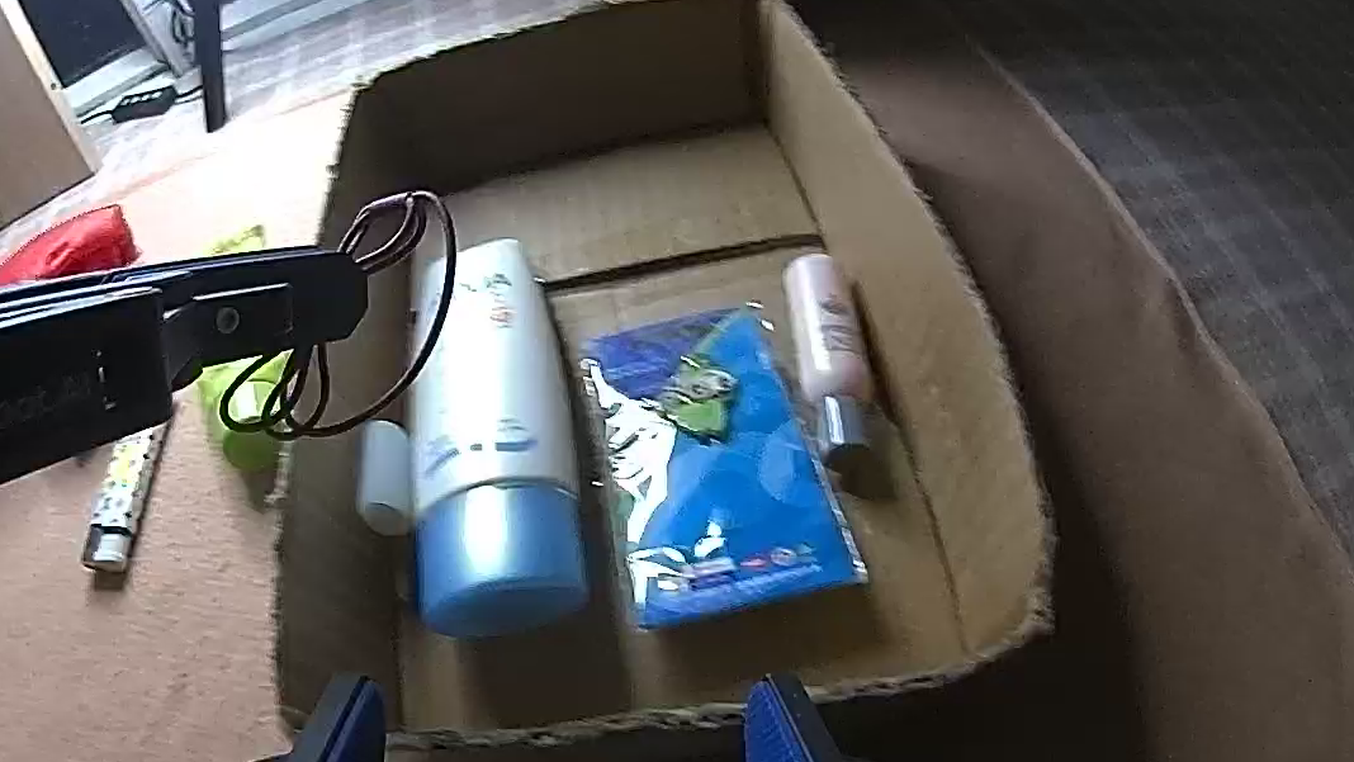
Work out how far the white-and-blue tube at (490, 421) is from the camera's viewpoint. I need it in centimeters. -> 21.2 centimeters.
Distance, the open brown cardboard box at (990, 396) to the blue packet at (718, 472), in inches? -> 3.1 inches.
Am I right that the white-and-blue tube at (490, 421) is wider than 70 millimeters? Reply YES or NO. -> NO.
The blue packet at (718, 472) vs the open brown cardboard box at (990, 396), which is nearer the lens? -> The open brown cardboard box.
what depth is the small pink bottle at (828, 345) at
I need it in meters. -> 0.214 meters.
